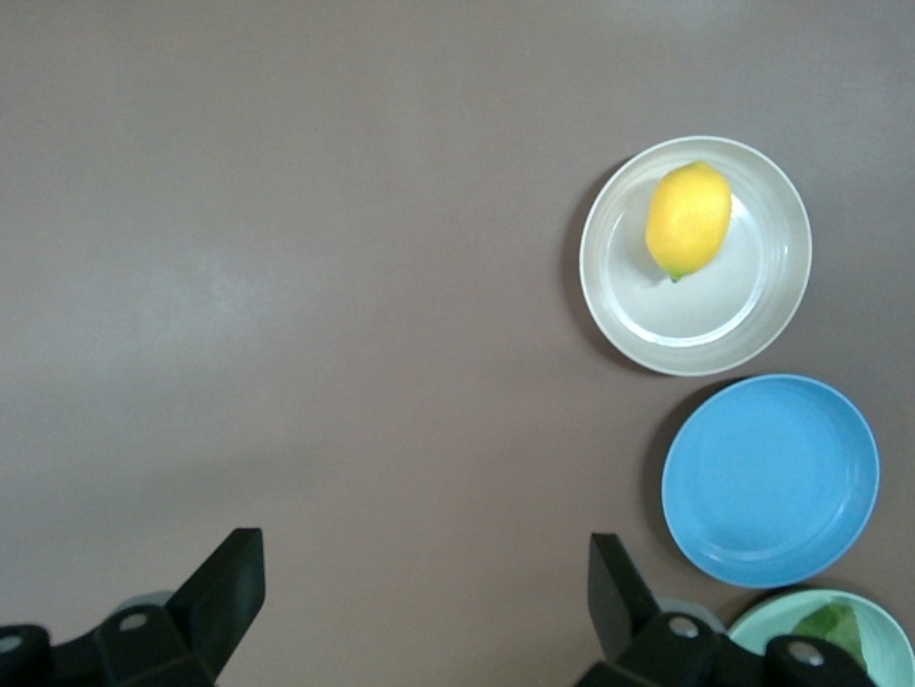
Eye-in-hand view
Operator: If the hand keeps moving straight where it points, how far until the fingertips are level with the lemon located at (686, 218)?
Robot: The lemon located at (686, 218): 0.265 m.
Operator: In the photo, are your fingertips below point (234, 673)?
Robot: Nope.
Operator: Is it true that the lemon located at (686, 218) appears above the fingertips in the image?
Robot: Yep.
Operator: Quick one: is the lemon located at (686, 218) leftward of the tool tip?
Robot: nope
